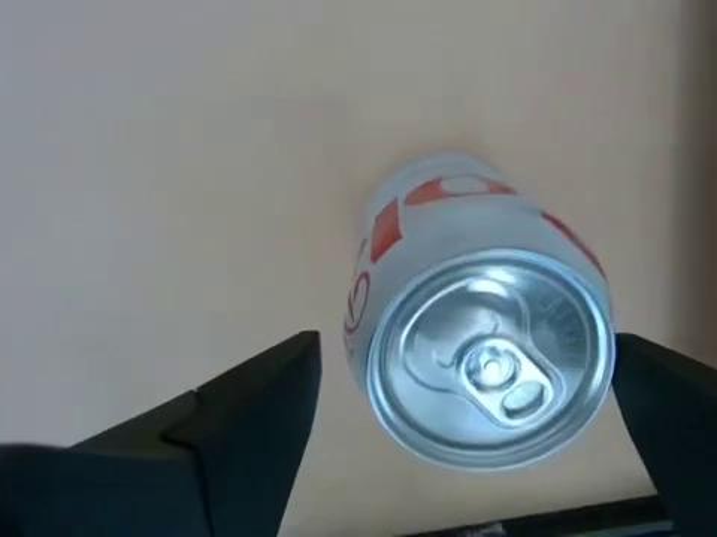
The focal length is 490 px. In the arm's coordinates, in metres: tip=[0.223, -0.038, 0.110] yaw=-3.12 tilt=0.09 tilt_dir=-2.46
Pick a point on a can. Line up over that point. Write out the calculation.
Can: at (480, 330)
Spot straight below the gripper: (472, 354)
Error right in the picture ≈ 0.001 m
Error up in the picture ≈ 0.008 m
Picture right, in the arm's axes = (cos(yaw), sin(yaw)) = (cos(-3.12), sin(-3.12)) = (-1.000, -0.022)
Picture up, in the arm's axes = (-sin(yaw), cos(yaw)) = (0.022, -1.000)
Move = error right · picture right + error up · picture up = 0.001 · (-1.000, -0.022) + 0.008 · (0.022, -1.000) = (-0.001, -0.008) m
Goal = tip + move = (0.223, -0.038) + (-0.001, -0.008) = (0.222, -0.046) m
Length of the move = √((-0.001)² + (-0.008)²) = 0.008 m
Already lined up (within 0.02 m)? 0.008 < 0.02, so yes
